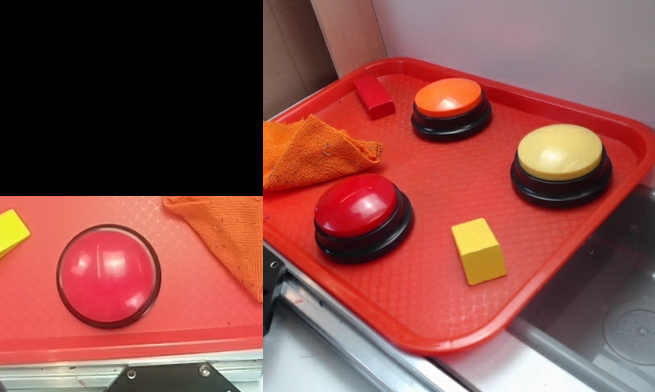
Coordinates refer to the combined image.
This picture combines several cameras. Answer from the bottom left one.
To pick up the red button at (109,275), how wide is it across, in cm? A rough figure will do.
8 centimeters
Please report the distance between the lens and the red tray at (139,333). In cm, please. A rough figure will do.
29 centimeters
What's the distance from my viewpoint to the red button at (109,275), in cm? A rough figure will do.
26 centimeters
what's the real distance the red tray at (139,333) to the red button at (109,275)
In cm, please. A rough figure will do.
6 centimeters
